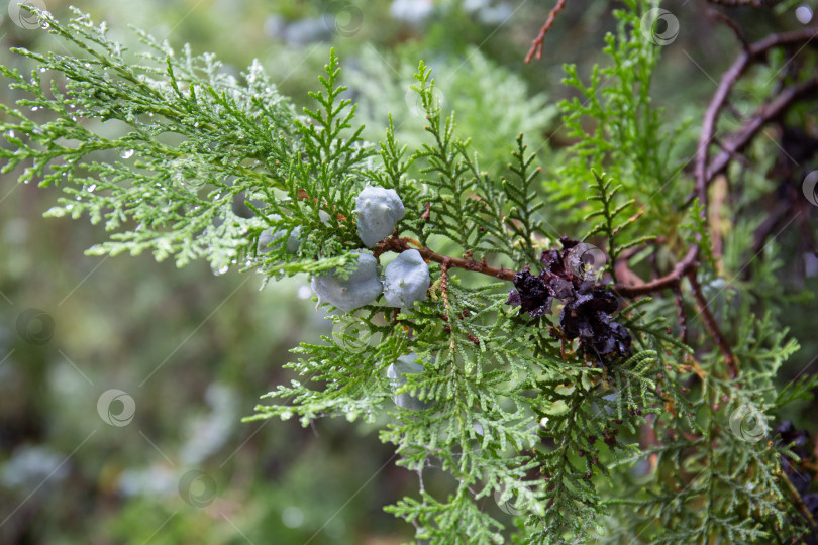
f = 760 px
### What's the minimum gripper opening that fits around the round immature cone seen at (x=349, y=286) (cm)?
1.5 centimetres

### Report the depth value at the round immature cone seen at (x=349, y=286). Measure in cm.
17.7 centimetres

